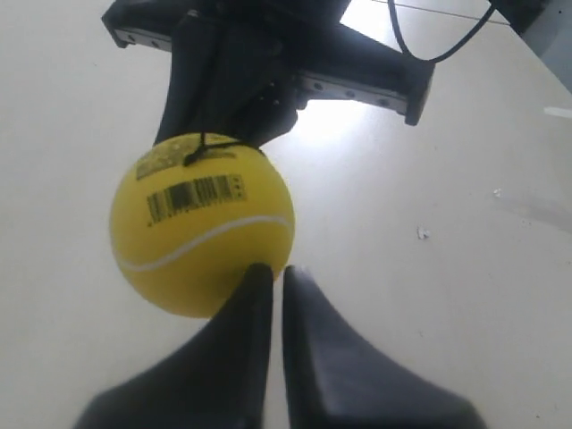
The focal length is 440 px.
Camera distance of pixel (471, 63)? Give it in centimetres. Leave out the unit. 54.4
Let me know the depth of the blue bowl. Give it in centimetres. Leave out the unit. blue bowl not visible
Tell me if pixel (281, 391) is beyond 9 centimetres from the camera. yes
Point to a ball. (201, 223)
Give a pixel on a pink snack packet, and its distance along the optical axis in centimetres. not found
